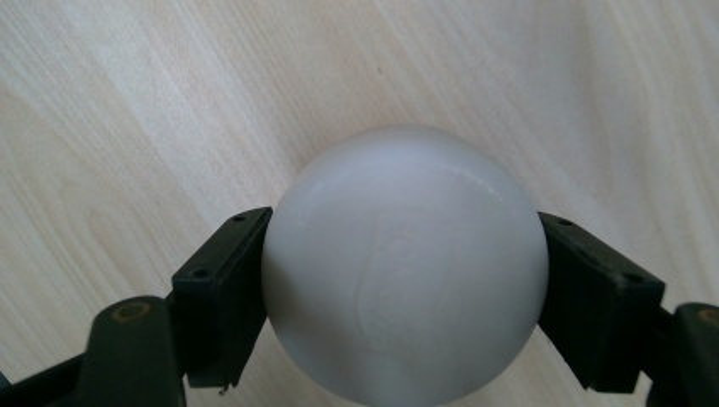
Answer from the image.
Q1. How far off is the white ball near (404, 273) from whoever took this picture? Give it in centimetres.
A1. about 7.2 cm

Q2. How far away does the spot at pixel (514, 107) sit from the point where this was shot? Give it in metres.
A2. about 0.128 m

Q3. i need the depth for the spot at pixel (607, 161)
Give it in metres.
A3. about 0.131 m

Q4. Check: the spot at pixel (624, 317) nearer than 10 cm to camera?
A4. yes

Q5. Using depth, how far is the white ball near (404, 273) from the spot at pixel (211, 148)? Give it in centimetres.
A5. about 9.1 cm

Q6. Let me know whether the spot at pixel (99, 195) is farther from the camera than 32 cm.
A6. no

